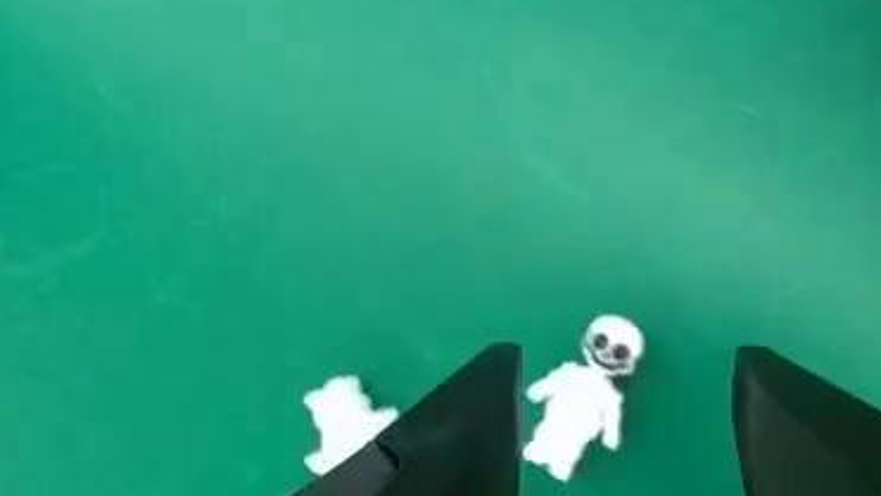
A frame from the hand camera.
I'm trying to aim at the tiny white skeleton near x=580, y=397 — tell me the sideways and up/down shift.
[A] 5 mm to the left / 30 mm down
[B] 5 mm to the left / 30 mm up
A
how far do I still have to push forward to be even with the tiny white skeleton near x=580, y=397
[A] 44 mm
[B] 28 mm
A
